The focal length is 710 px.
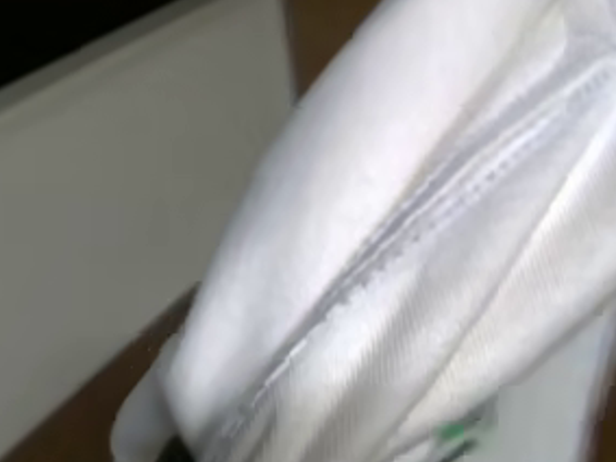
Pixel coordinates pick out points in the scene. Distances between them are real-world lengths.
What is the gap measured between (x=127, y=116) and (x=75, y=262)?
0.191 m

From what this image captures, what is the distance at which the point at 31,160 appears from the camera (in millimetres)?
748

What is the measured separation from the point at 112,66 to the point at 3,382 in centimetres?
39.0

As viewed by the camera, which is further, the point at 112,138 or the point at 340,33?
the point at 340,33

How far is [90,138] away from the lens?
2.663ft

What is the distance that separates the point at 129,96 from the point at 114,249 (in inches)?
7.65

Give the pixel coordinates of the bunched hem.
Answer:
[460, 264]

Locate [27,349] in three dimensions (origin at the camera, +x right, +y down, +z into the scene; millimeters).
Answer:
(-330, 139, 799)

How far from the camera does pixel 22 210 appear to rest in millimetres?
751

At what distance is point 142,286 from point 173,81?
0.278 meters

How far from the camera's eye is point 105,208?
2.808 feet

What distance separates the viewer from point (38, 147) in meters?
0.750

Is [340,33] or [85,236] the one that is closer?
[85,236]

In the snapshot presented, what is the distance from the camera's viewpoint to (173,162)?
0.944 metres

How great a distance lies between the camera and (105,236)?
86.6 cm

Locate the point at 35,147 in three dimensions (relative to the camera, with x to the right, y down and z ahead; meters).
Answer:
(-0.300, -0.092, 0.748)

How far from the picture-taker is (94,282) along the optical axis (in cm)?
86.9
